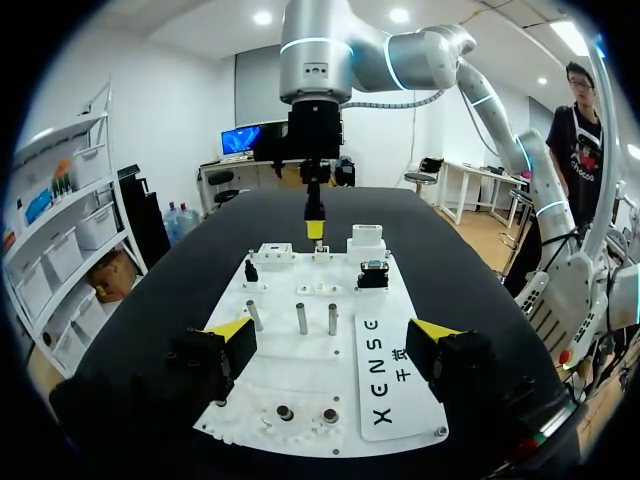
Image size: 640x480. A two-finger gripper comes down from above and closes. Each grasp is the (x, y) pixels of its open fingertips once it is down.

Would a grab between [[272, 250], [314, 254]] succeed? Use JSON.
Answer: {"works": false, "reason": "finger_hits_object"}

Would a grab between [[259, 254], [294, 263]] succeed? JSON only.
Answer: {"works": true}

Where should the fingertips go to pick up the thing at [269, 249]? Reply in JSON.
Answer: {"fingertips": [[253, 256], [303, 256]]}

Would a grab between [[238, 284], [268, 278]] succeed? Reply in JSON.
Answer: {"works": true}

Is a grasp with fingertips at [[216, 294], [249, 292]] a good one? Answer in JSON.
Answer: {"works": false, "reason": "misses"}

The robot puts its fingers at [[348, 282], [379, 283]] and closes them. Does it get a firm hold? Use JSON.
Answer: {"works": false, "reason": "finger_hits_object"}

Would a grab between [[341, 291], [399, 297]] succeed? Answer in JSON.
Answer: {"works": false, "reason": "misses"}

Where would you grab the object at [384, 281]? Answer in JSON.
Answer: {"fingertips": [[343, 281], [399, 281]]}

